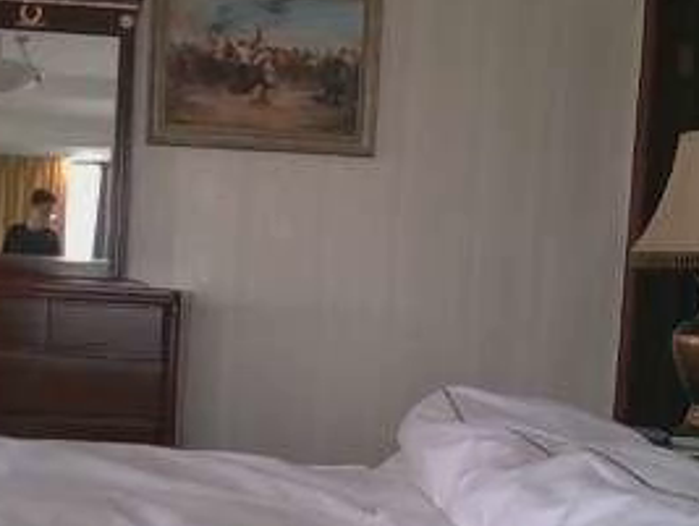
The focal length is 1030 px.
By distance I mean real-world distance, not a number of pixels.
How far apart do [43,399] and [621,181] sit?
2.153 metres

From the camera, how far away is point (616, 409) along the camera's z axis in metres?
3.666

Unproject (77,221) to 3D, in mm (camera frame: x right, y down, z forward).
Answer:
(-940, -140, 3559)

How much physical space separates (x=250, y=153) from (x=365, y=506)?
250.1 centimetres

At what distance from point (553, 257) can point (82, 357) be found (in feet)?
5.585

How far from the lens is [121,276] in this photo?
3543 millimetres

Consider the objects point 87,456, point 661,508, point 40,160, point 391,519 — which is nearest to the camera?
point 661,508

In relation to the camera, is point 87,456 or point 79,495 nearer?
point 79,495

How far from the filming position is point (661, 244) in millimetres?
2441

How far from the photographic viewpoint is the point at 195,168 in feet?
11.944

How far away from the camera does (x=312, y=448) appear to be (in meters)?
3.642

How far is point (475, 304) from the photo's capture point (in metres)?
3.711

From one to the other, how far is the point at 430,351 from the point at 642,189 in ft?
3.074

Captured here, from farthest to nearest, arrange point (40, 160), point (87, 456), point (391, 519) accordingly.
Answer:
point (40, 160) → point (87, 456) → point (391, 519)

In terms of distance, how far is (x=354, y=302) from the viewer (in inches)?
144.70

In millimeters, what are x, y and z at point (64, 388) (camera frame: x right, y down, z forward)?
(-872, 387, 3099)

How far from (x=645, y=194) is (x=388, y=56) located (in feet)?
3.362

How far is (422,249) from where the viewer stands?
3.703 meters

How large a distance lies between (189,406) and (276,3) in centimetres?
144.3

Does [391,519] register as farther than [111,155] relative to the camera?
No

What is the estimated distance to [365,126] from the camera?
368.9cm

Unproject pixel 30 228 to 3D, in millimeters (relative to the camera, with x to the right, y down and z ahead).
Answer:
(-1102, -113, 3546)

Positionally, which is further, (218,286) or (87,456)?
(218,286)
